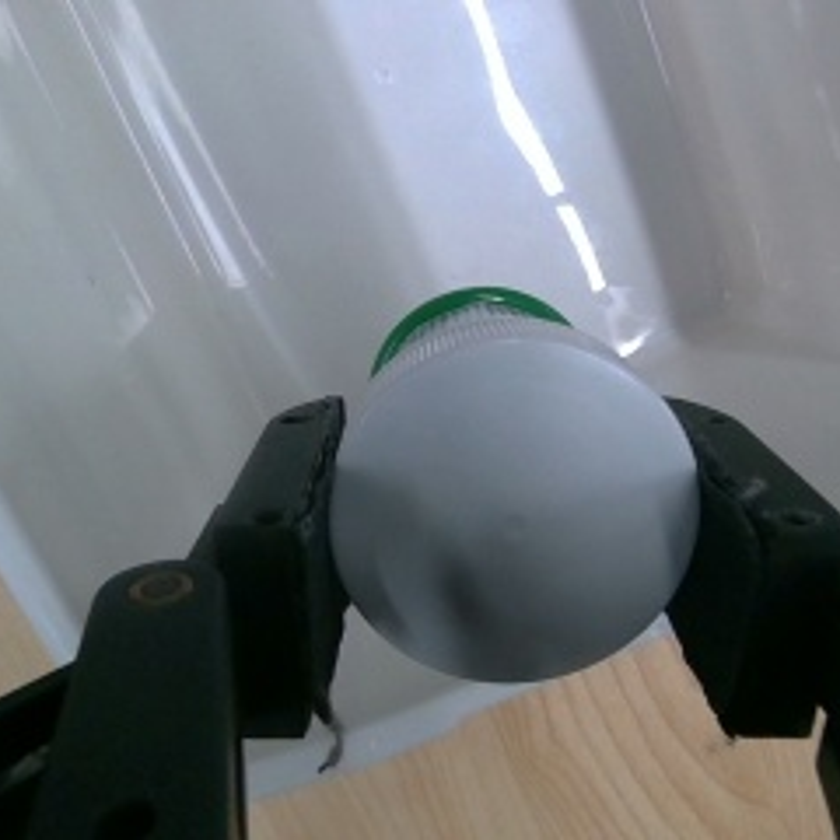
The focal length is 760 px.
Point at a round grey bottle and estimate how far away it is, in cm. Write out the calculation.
Position in the image: (512, 509)
Edge pixels: (429, 667), (592, 341)
Size in pixels = sqrt((592 - 429)^2 + (667 - 341)^2) = 364 px
Physical size: about 4.1 cm
Depth = focal length * physical size / size in pixels = 760 * 4.1 / 364 = 8.6 cm
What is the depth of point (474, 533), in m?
0.08
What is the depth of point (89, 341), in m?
0.23
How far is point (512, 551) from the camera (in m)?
0.08
